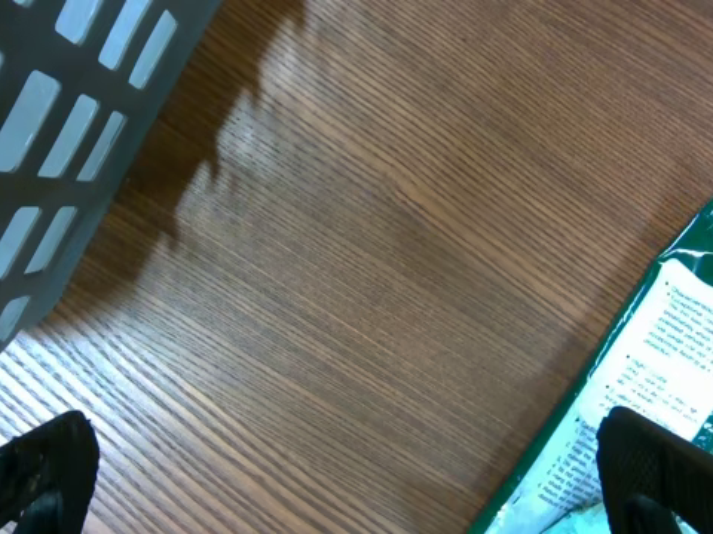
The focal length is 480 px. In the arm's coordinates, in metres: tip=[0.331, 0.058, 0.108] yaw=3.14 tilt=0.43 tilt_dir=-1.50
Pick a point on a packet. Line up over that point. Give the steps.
Packet: at (706, 361)
Going straight down, the gripper lands at: (356, 336)
Error right in the image ≈ 0.144 m
Error up in the image ≈ -0.007 m
Image right, in the arm's axes = (cos(yaw), sin(yaw)) = (cos(3.14), sin(3.14)) = (-1.000, 0.002)
Image up, in the arm's axes = (-sin(yaw), cos(yaw)) = (-0.002, -1.000)
Move = error right × image right + error up × image up = 0.144 × (-1.000, 0.002) + (-0.007) × (-0.002, -1.000) = (-0.144, 0.007) m
Target = tip + move = (0.331, 0.058) + (-0.144, 0.007) = (0.187, 0.065) m
Distance to move = √((-0.144)² + 0.007²) = 0.144 m
Lined up to begin with (within 0.02 m)? 0.144 ≥ 0.02, so no
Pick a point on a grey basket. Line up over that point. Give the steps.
Grey basket: at (23, 83)
Going straight down, the gripper lands at: (356, 336)
Error right in the image ≈ -0.086 m
Error up in the image ≈ 0.080 m
Image right, in the arm's axes = (cos(yaw), sin(yaw)) = (cos(3.14), sin(3.14)) = (-1.000, 0.002)
Image up, in the arm's axes = (-sin(yaw), cos(yaw)) = (-0.002, -1.000)
Move = error right × image right + error up × image up = -0.086 × (-1.000, 0.002) + 0.080 × (-0.002, -1.000) = (0.086, -0.080) m
Target = tip + move = (0.331, 0.058) + (0.086, -0.080) = (0.417, -0.022) m
Distance to move = √(0.086² + (-0.080)²) = 0.117 m
Lined up to begin with (within 0.02 m)? 0.117 ≥ 0.02, so no
